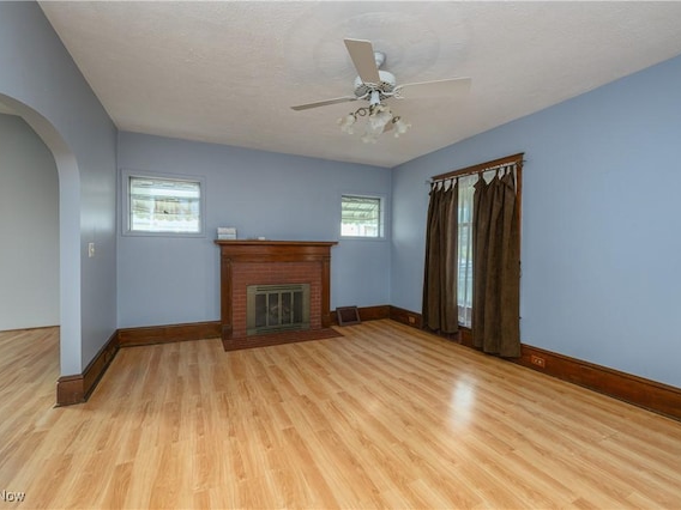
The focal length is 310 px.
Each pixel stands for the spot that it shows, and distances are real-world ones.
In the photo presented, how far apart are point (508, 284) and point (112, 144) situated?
15.8 ft

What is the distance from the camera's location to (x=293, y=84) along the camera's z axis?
2.71m

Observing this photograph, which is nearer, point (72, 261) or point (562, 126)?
point (72, 261)

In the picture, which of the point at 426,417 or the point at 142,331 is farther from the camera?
the point at 142,331

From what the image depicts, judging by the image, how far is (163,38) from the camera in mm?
2131

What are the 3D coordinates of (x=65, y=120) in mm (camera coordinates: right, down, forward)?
(-1979, -971, 2232)

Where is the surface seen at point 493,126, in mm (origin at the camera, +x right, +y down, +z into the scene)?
(1799, -1515, 3621)

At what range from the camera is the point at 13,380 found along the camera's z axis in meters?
2.76

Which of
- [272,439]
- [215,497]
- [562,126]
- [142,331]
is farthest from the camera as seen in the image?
[142,331]

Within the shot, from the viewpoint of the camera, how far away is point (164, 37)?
6.95 ft

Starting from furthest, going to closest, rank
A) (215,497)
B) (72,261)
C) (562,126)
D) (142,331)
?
1. (142,331)
2. (562,126)
3. (72,261)
4. (215,497)

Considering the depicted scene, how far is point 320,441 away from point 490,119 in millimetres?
3558

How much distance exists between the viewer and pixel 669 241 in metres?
2.33

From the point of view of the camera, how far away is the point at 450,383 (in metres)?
2.89

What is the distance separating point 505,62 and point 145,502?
3575mm

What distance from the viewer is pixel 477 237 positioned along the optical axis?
12.3 ft

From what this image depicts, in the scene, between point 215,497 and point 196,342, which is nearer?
point 215,497

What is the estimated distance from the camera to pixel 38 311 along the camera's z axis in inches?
165

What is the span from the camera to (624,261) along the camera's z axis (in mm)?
2589

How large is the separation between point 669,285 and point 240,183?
4.72 metres

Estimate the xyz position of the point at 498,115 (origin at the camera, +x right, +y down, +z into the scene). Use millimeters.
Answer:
(1704, -1507, 3324)

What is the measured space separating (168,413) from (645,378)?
3.72 meters

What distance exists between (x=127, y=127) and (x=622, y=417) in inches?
225
